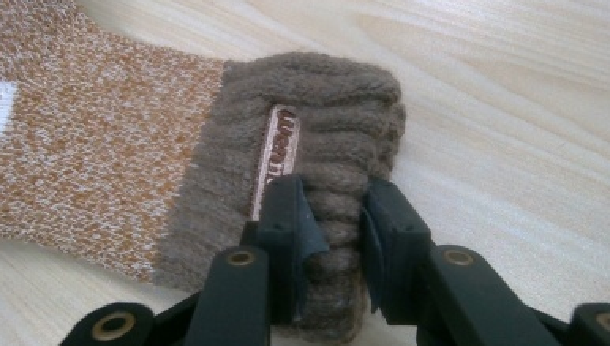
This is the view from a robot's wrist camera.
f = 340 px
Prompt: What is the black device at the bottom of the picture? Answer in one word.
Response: Gripper

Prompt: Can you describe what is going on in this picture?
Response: A black two-fingered gripper is closed around or positioned at the brown ribbed end of a knitted item. The rest of the knit is a speckled orange-brown and white, with a small label on the ribbed part. It all lies on a pale wood-grain surface.

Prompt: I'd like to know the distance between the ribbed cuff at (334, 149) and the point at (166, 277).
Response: The estimated distance from the point at (166, 277) to the ribbed cuff at (334, 149) is 5.9 centimetres.

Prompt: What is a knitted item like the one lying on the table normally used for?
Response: Being worn for warmth

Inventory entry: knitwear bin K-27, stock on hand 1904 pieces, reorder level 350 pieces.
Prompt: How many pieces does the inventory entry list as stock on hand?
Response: The entry lists 1904 pieces in stock.

